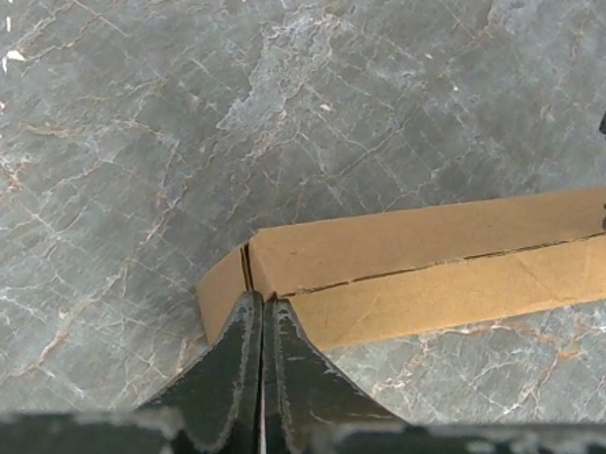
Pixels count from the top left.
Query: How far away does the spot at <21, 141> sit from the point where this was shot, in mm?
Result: 272 millimeters
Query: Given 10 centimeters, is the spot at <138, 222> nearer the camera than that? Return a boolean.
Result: false
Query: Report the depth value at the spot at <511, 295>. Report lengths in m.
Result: 0.163 meters
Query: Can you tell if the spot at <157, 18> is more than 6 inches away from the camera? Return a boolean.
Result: true
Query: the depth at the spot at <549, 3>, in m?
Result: 0.375 meters
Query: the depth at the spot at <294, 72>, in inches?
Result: 12.5 inches
